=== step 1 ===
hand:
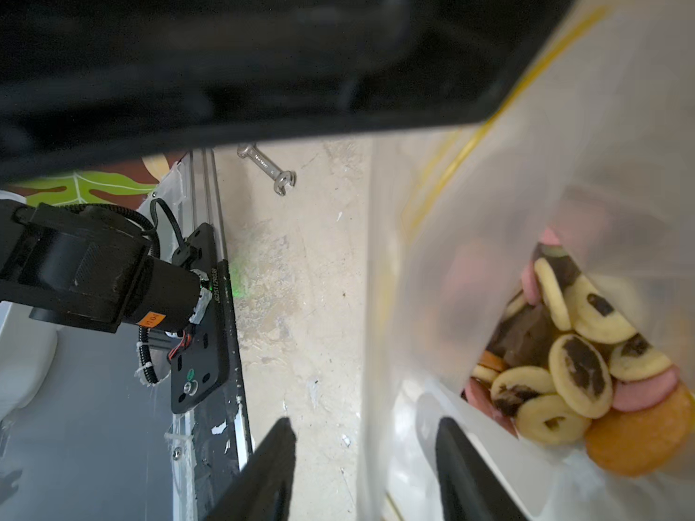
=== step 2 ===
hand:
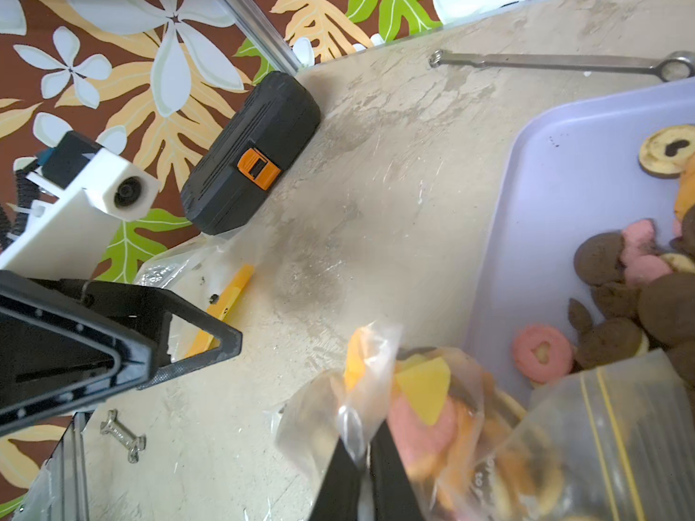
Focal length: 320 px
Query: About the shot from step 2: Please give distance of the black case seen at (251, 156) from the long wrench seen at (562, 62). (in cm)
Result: Estimated: 36.0 centimetres.
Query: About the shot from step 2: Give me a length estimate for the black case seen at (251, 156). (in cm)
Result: That's around 23.5 centimetres.
